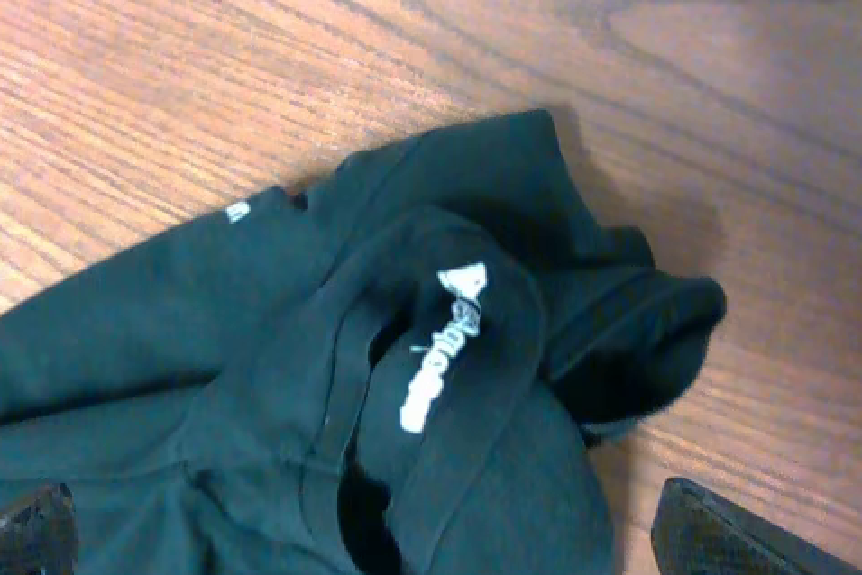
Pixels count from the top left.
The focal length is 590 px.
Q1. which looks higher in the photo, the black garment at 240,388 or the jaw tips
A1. the black garment at 240,388

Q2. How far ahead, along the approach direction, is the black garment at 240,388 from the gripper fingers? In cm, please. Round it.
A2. 12

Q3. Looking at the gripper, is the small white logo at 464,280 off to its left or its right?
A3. right

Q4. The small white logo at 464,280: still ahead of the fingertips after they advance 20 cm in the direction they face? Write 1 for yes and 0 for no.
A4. 0

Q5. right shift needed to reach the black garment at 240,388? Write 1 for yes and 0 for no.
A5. 0

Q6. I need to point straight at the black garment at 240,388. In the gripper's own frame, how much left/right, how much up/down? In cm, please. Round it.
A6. left 5, down 4

